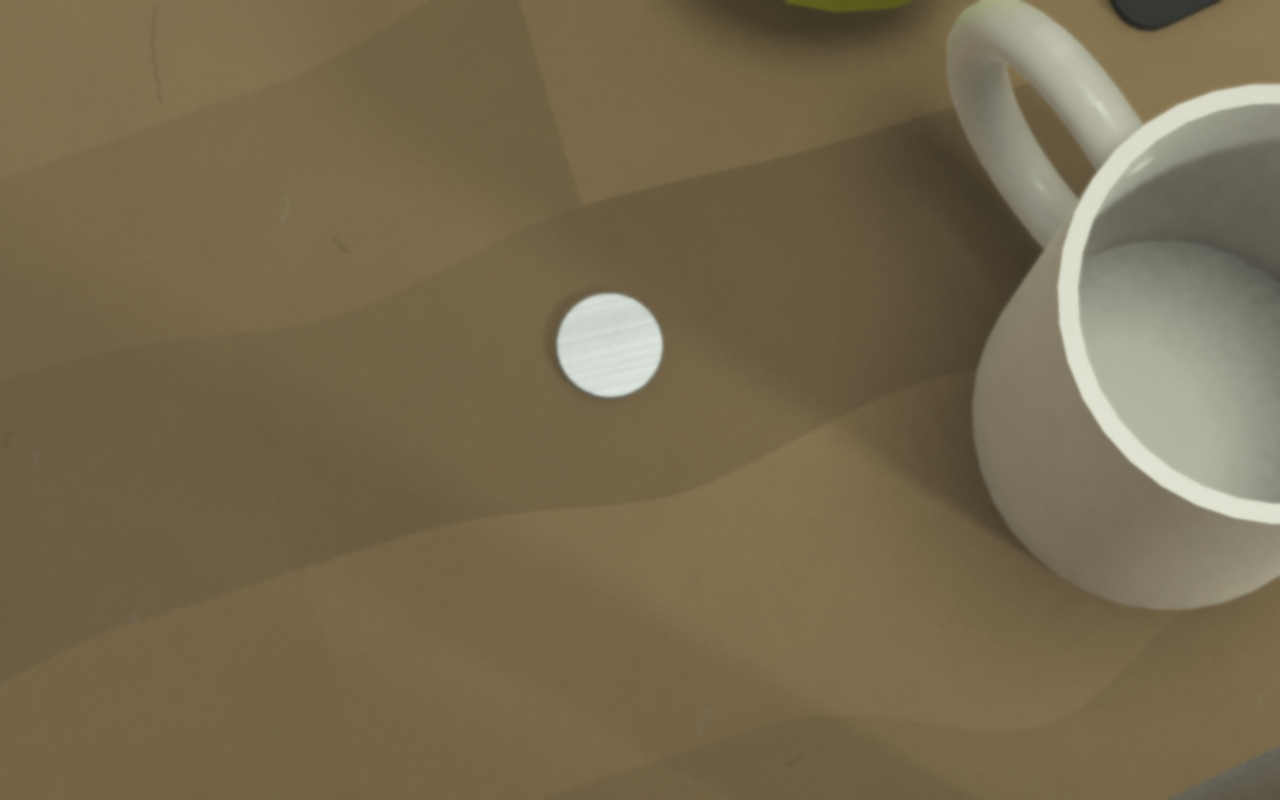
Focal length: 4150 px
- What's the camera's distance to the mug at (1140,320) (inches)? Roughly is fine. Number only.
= 29
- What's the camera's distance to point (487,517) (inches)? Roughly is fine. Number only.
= 28
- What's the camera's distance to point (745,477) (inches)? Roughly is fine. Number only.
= 28
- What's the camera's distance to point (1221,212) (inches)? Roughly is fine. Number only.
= 28
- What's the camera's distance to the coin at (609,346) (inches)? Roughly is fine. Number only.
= 28
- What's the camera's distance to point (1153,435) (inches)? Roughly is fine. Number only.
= 28
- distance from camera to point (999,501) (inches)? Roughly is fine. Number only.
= 28
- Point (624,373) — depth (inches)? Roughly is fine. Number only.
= 28
